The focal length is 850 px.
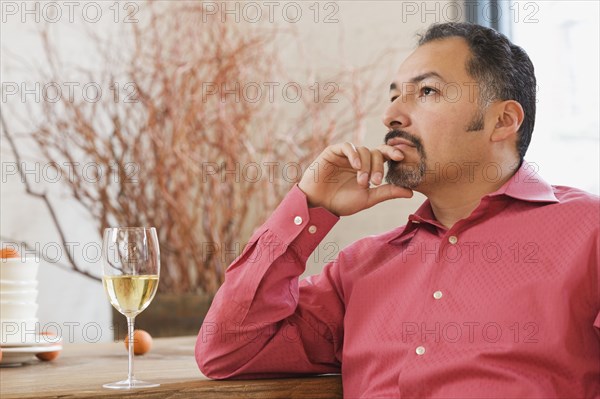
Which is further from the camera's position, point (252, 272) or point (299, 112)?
point (299, 112)

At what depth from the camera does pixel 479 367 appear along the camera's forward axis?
1.34 m

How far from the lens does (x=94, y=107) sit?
2.73 metres

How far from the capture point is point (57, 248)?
3242 millimetres

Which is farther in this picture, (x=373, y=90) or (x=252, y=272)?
(x=373, y=90)

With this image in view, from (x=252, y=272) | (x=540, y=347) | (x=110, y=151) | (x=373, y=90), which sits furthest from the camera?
(x=373, y=90)

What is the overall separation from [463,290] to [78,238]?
2.25 m

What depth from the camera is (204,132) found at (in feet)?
9.26

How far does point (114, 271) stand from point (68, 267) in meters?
1.82

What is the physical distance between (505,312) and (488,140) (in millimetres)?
395

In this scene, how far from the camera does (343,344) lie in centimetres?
160

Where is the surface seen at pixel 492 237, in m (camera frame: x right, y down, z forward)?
(0.33, 0.07, 1.47)

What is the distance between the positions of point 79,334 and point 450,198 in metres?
2.26

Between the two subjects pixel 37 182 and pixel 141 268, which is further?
pixel 37 182

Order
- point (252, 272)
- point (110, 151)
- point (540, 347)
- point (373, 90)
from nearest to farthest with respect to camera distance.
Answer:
point (540, 347) < point (252, 272) < point (110, 151) < point (373, 90)

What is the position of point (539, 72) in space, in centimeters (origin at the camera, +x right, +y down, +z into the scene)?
(77, -41, 272)

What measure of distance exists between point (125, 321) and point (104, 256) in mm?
1145

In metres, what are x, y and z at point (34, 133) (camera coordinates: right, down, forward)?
(-0.87, -0.22, 2.78)

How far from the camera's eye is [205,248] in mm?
2713

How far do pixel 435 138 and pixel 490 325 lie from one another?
1.28 feet

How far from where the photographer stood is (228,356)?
1499 mm

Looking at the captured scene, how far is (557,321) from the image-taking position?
1315 mm

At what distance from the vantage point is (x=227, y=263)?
9.02 feet
